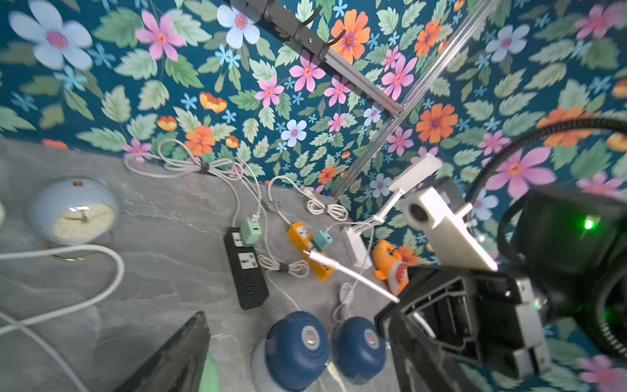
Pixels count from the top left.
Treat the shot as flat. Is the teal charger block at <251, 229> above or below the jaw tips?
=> above
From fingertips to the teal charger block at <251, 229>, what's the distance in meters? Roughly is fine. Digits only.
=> 0.36
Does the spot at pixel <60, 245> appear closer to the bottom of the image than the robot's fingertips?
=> no
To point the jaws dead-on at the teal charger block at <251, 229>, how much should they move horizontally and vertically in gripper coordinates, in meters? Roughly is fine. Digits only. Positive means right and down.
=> -0.10, 0.17
